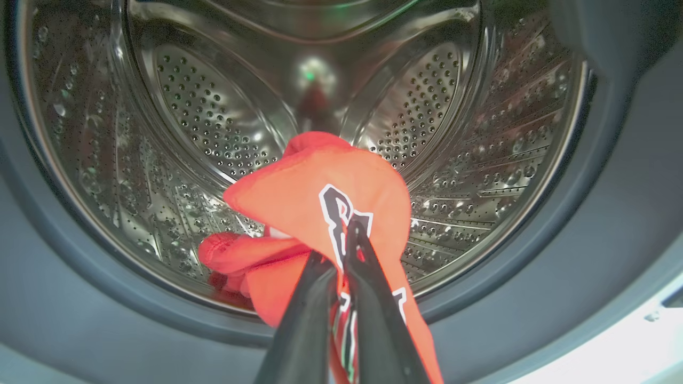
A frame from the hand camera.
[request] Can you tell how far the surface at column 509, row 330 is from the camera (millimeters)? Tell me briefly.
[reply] The camera sees the surface at column 509, row 330 at a depth of 193 millimeters.
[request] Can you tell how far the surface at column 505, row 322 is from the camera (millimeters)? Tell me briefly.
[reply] The camera sees the surface at column 505, row 322 at a depth of 199 millimeters.
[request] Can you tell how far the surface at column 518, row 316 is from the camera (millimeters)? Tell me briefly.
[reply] The camera sees the surface at column 518, row 316 at a depth of 192 millimeters.
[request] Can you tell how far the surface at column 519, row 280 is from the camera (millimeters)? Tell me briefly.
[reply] The camera sees the surface at column 519, row 280 at a depth of 203 millimeters.
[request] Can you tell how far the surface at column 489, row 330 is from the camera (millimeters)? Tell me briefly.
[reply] The camera sees the surface at column 489, row 330 at a depth of 204 millimeters.
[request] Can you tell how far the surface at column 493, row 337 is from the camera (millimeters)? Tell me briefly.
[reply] The camera sees the surface at column 493, row 337 at a depth of 199 millimeters.
